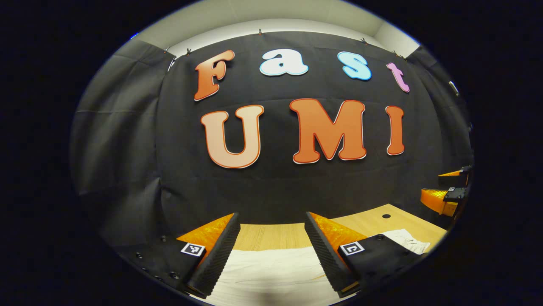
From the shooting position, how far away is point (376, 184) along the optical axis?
0.557 metres

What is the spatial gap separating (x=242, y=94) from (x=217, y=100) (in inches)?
5.32

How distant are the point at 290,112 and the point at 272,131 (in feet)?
0.406

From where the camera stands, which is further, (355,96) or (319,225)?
(355,96)

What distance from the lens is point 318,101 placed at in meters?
0.517

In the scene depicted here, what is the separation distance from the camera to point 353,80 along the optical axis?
47.6 centimetres

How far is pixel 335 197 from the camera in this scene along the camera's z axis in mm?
595

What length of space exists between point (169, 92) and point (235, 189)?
78.6cm

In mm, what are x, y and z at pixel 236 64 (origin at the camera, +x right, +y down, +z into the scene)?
(-185, -552, 559)

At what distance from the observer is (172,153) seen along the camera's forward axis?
0.600m

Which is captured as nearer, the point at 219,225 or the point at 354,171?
the point at 219,225

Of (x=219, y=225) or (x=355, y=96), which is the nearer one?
(x=219, y=225)

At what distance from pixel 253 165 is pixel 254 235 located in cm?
41.5

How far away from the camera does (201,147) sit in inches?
24.89

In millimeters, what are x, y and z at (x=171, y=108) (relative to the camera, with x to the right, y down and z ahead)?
(-584, -312, 592)

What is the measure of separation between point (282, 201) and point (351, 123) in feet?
1.731

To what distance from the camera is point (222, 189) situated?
2.109 feet

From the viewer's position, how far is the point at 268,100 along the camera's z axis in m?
0.552

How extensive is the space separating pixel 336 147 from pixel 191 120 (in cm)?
73.8

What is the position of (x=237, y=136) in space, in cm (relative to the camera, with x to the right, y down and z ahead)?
(-15.3, -9.7, 59.7)

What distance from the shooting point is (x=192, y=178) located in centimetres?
63.9
